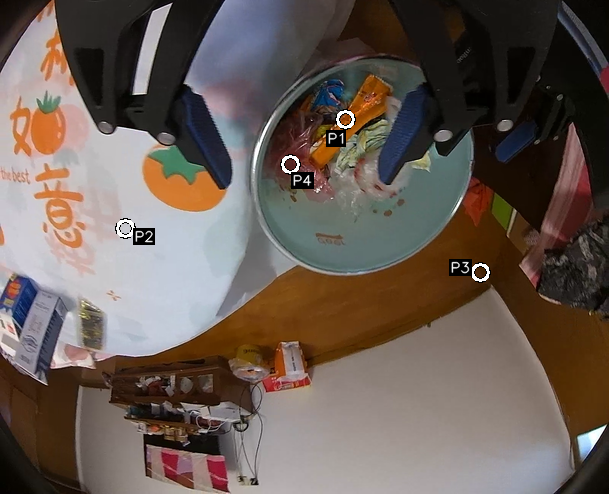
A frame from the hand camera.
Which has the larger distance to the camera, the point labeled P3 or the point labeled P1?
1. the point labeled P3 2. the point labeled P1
1.
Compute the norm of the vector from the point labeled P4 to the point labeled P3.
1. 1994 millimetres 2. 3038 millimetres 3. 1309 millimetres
1.
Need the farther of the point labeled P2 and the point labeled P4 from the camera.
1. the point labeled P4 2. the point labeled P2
1.
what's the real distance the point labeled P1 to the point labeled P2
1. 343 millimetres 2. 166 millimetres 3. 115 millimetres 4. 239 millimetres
4.
